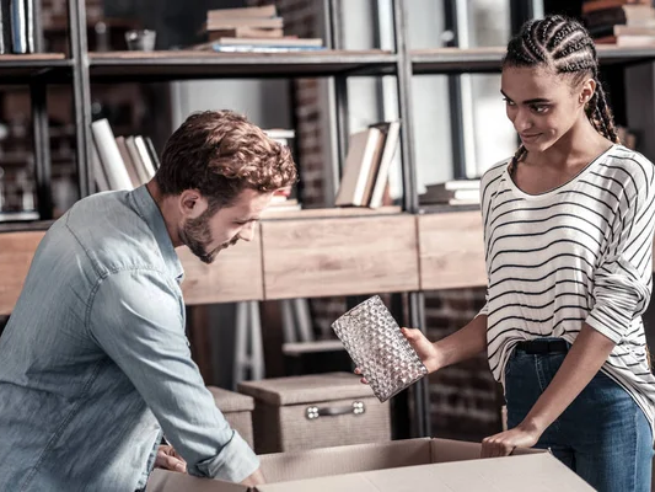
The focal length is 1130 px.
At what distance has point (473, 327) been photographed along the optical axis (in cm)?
207

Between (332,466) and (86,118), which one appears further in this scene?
(86,118)

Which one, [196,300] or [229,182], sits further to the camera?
[196,300]

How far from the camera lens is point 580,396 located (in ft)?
6.16

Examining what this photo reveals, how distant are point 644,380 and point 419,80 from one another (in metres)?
3.47

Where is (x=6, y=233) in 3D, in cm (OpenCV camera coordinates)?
(-89, -4, 315)

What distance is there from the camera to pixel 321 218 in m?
3.41

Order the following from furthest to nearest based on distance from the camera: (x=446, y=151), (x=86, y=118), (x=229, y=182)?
(x=446, y=151), (x=86, y=118), (x=229, y=182)

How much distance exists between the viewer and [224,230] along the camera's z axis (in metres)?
1.64

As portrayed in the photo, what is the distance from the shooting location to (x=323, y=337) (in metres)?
5.91

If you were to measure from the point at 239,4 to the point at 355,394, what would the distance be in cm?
403

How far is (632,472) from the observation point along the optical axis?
1862mm

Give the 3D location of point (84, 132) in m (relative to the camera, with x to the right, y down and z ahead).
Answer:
(-0.70, -0.32, 3.23)

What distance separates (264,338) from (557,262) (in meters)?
2.44

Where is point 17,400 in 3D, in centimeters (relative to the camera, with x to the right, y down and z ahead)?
(-42, 21, 153)

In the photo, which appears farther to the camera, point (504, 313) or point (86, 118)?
point (86, 118)

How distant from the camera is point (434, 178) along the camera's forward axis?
5.24 m

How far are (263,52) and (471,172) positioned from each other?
1.95 metres

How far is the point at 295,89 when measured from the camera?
602 centimetres

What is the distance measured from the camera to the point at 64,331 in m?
1.52

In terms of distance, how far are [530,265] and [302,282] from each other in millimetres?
1510

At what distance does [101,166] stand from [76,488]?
6.03 ft

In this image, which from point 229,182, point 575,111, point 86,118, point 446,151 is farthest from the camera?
point 446,151
